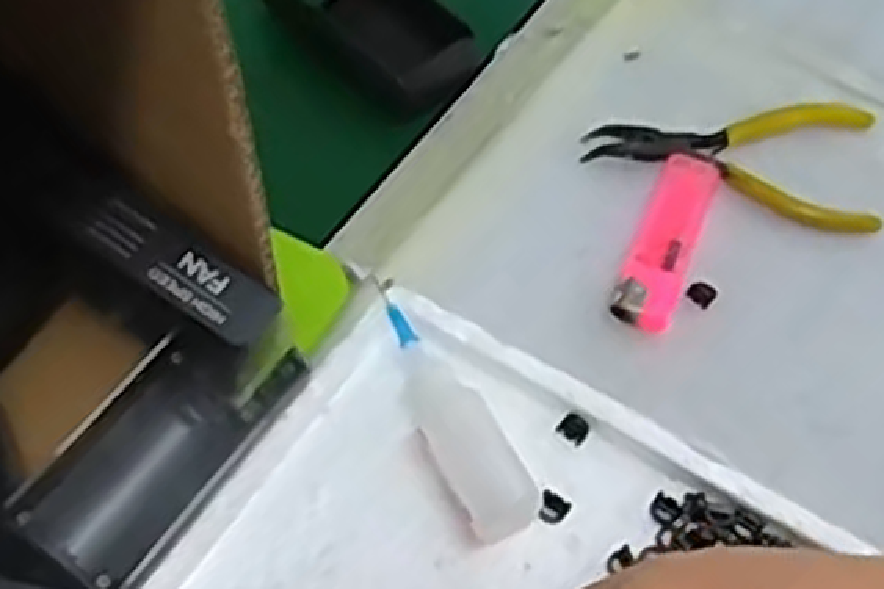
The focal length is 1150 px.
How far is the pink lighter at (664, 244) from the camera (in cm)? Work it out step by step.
Opposite edges: (695, 156), (638, 329)
Physical size parallel to the image plane ≈ 7.1 cm
Apparent size = √((695 − 638)² + (329 − 156)²) = 182 px
Distance from the camera = focal length × physical size ÷ apparent size = 1150 × 7.1 ÷ 182 = 44.9 cm
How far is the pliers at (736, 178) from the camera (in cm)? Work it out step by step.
Opposite edges: (590, 131), (864, 131)
Physical size parallel to the image plane ≈ 11.2 cm
Apparent size = 864 − 590 = 274 px
Distance from the camera = focal length × physical size ÷ apparent size = 1150 × 11.2 ÷ 274 = 47.0 cm
